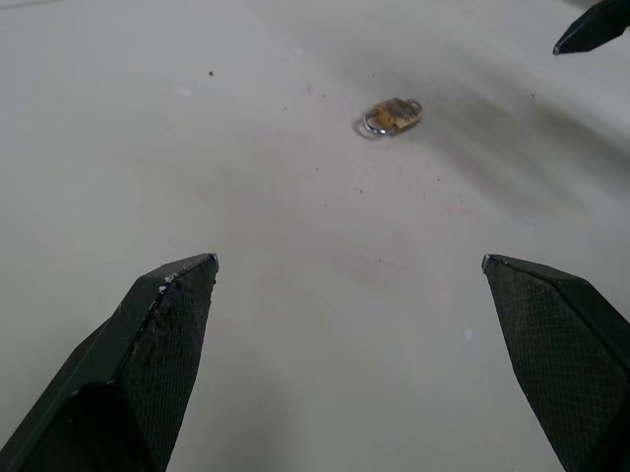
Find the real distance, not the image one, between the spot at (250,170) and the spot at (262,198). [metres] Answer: 0.018m
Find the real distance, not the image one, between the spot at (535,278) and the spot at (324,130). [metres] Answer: 0.166m
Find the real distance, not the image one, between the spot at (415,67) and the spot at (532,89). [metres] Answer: 0.116m
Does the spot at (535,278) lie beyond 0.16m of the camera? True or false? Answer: false
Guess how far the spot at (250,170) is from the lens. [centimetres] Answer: 19.1cm
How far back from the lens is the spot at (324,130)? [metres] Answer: 0.224m
